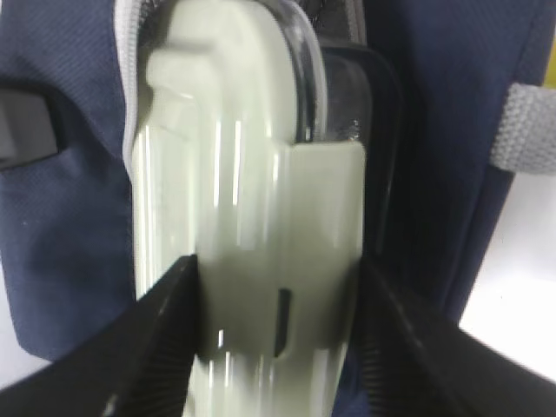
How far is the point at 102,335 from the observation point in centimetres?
7.9

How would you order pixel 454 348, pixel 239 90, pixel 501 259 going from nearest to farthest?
pixel 454 348 → pixel 239 90 → pixel 501 259

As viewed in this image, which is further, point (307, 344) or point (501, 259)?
point (501, 259)

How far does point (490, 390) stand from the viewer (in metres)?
0.061

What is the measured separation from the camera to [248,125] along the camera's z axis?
0.092 m

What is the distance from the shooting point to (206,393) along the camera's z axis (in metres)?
0.111

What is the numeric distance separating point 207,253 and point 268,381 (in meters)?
0.033

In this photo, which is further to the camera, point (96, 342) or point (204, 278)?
point (204, 278)

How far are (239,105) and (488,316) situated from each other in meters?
0.245

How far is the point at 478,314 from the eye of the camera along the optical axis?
0.274m

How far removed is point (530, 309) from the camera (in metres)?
0.253

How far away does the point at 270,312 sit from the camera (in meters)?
0.096

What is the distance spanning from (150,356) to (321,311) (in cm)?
3.9

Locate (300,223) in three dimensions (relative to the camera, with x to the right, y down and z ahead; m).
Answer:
(0.004, 0.007, 0.092)

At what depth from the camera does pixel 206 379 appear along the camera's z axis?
0.359 ft

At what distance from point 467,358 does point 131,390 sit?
0.054m

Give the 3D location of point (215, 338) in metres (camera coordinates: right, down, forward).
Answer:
(-0.016, 0.035, 0.104)

